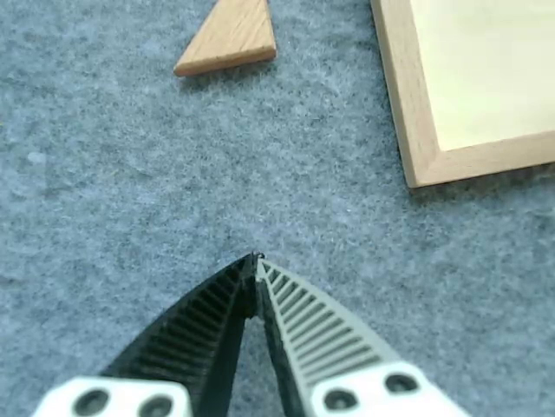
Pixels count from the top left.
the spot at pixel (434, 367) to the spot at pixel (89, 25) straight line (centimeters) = 16.4
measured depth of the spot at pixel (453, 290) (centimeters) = 13.2
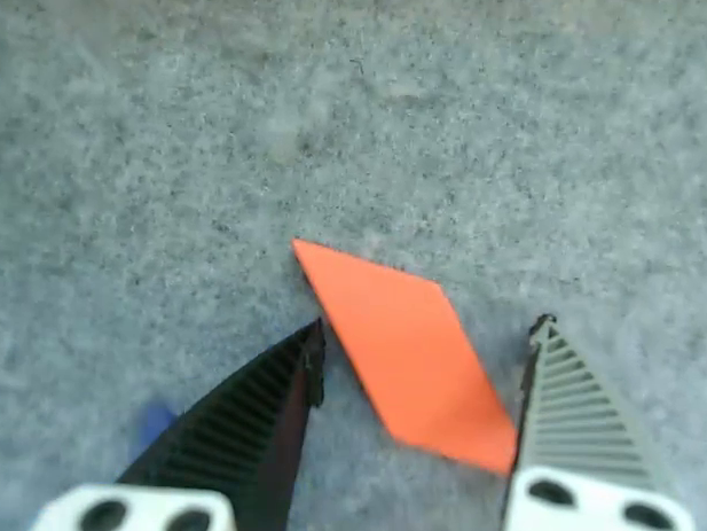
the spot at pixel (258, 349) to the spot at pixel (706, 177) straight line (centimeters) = 12.0
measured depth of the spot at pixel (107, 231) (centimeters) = 12.0
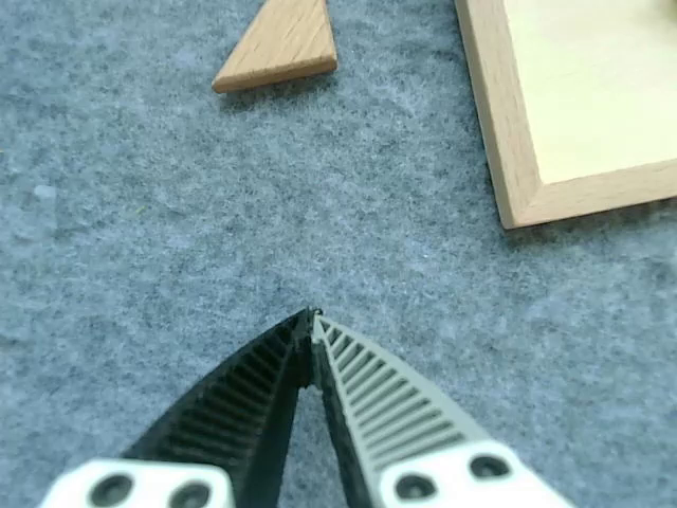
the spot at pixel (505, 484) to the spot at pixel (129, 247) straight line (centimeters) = 11.0
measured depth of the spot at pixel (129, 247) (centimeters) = 13.3
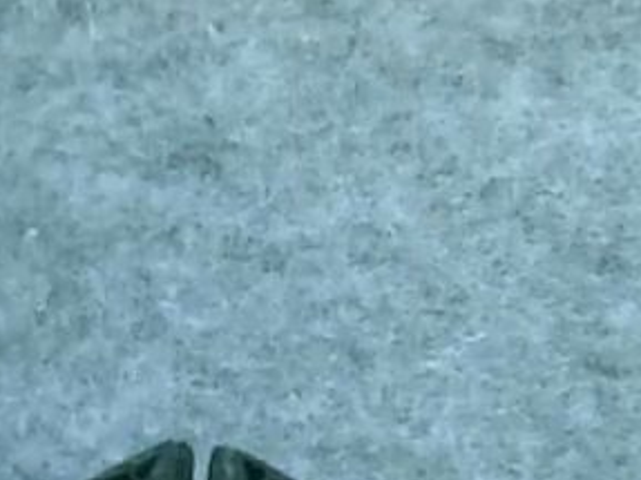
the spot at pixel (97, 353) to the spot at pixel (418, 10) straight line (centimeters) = 8.3
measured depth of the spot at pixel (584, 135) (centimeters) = 17.4
